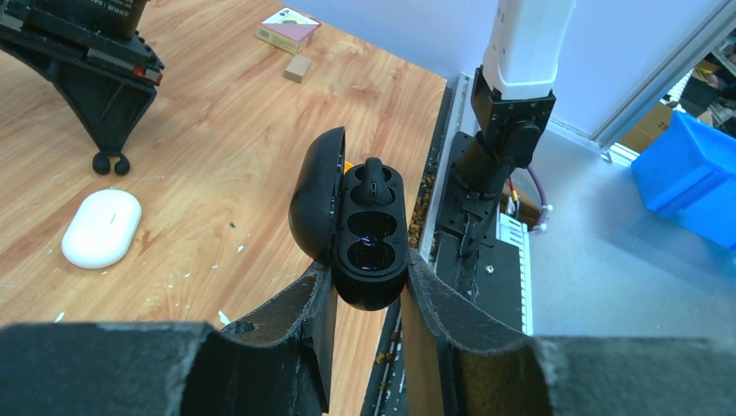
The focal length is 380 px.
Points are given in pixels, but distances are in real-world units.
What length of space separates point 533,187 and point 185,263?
448mm

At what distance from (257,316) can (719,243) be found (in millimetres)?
789

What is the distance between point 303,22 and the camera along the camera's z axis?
0.577m

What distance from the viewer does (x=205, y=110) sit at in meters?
0.412

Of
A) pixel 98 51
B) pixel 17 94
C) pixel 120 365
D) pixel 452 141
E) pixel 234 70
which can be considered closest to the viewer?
pixel 120 365

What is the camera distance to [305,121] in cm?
45.7

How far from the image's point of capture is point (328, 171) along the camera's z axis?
119 mm

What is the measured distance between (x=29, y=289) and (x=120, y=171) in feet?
0.374

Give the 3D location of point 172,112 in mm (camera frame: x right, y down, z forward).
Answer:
(-214, -105, 394)

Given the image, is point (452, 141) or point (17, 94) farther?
point (452, 141)

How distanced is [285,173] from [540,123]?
265 millimetres

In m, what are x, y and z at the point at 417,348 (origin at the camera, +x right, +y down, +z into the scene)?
(0.011, 0.034, 0.092)

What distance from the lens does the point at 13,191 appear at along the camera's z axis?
0.284 metres

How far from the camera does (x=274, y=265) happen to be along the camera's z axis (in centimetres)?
31.9

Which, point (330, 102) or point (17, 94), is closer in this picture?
point (17, 94)

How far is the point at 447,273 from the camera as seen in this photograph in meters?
0.379

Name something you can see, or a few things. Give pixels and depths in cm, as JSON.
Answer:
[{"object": "lid", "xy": [314, 195], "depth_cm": 11.1}, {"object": "black charging case", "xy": [368, 234], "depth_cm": 13.0}]

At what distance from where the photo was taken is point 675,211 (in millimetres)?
584
